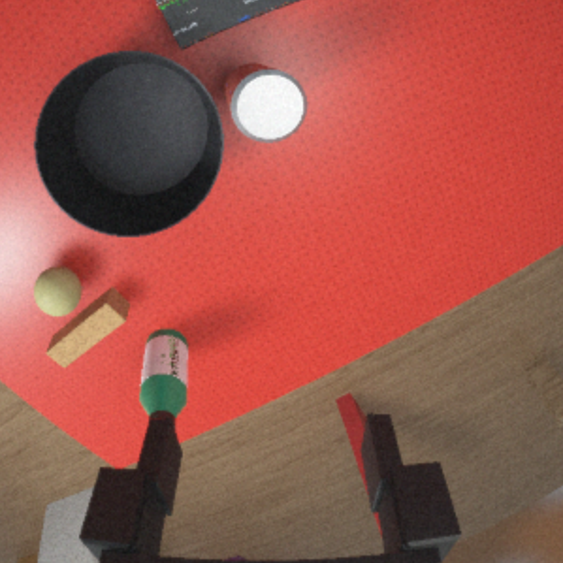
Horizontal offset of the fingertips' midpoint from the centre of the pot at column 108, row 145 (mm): 95
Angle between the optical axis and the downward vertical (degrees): 33
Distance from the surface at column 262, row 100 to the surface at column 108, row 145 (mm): 199
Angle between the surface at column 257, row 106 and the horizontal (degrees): 0
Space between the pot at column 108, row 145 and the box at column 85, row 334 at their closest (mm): 109
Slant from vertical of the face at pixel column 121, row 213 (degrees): 9
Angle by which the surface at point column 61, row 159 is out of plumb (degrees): 9
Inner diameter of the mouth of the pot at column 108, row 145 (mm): 159
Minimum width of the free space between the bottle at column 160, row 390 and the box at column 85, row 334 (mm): 50
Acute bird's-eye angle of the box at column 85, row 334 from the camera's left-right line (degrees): 33
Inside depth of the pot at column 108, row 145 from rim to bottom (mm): 77
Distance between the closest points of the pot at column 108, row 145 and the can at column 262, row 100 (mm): 9
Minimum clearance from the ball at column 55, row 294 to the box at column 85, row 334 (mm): 18
